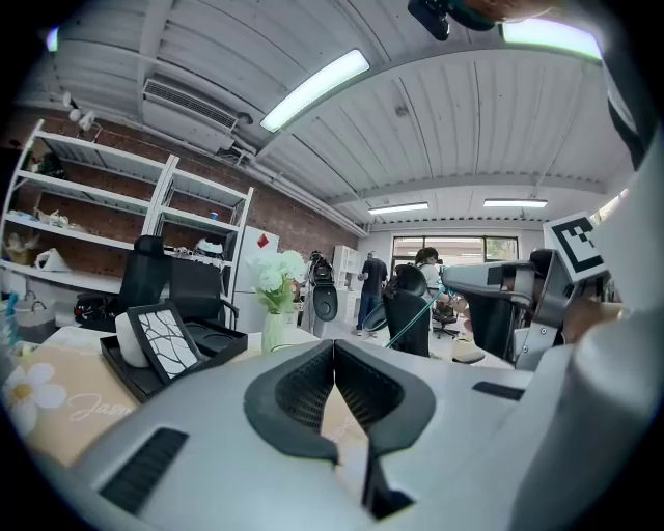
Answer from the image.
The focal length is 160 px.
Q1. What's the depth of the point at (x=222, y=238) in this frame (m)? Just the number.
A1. 1.927

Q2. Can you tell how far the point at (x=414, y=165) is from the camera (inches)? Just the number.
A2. 76.9

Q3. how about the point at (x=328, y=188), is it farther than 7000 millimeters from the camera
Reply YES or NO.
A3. NO.

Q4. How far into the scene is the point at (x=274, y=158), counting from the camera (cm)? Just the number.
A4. 221.7

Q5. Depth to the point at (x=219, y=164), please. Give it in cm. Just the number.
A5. 178.4

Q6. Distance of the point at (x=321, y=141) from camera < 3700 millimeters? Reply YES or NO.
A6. YES.

